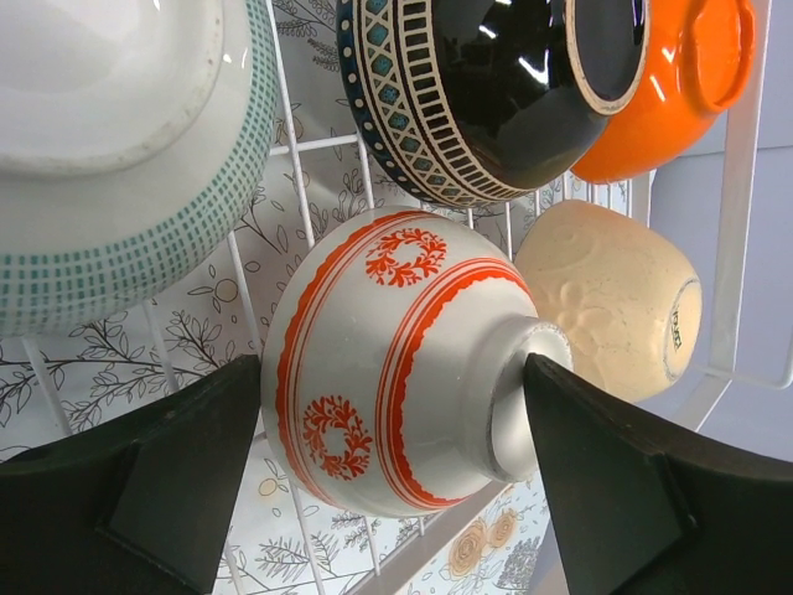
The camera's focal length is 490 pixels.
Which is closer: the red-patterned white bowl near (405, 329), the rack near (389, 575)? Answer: red-patterned white bowl
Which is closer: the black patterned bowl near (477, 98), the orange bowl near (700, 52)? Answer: black patterned bowl
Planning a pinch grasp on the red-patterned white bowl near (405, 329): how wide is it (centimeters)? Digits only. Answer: 7.4
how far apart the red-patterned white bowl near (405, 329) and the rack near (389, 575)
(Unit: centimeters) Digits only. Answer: 12.9
